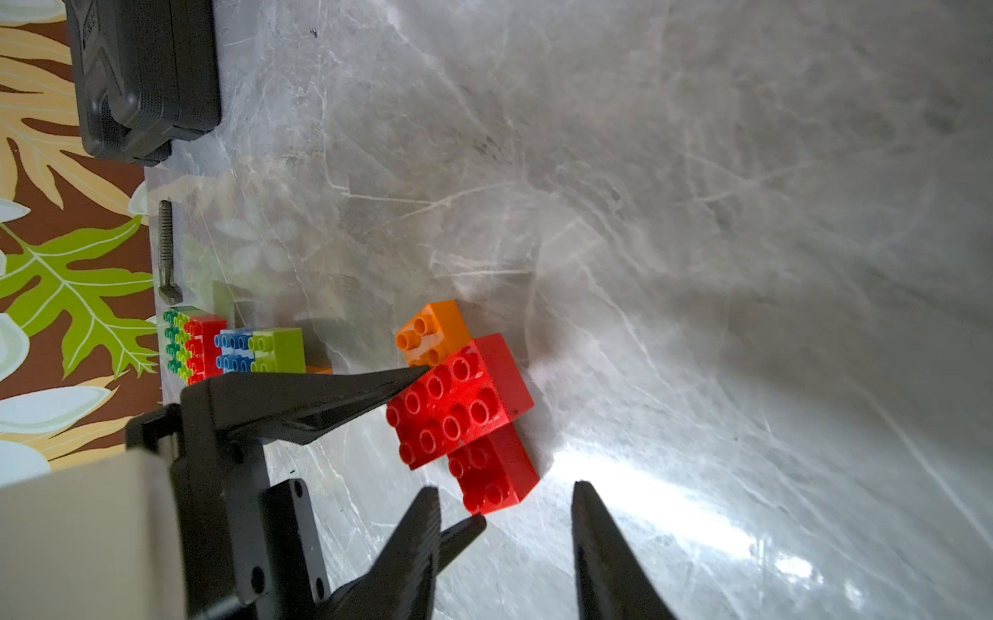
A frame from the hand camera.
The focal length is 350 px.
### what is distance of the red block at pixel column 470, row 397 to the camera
13.8 centimetres

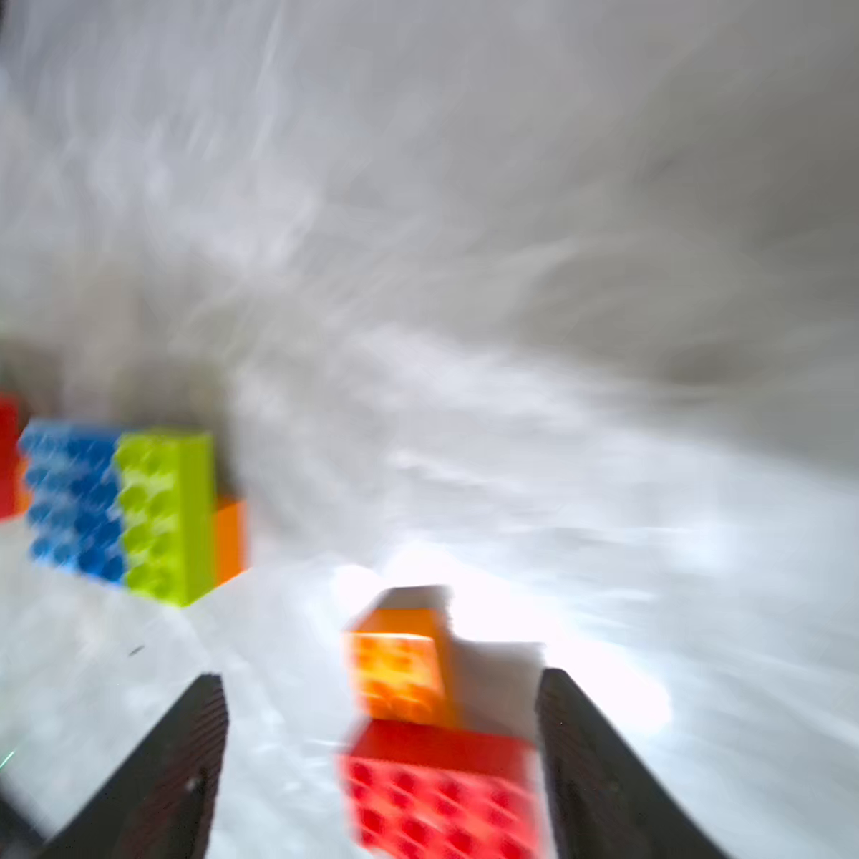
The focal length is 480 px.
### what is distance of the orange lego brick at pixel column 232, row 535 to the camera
21.6 centimetres

